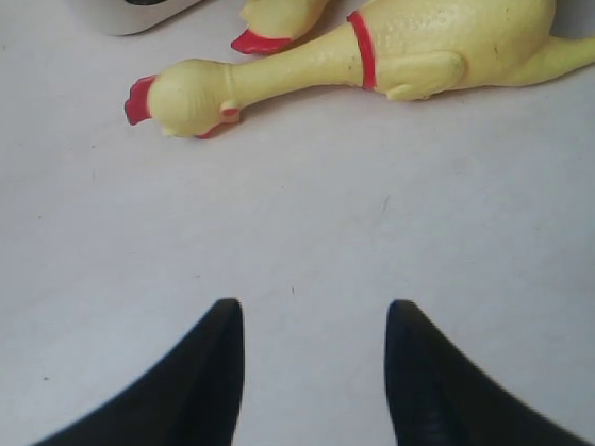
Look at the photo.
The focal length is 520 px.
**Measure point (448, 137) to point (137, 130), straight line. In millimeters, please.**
220

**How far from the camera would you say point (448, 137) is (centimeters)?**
34.6

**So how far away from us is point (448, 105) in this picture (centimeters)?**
35.2

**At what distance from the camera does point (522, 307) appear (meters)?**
0.311

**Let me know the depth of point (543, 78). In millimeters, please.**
334

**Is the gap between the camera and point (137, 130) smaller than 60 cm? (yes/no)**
Yes

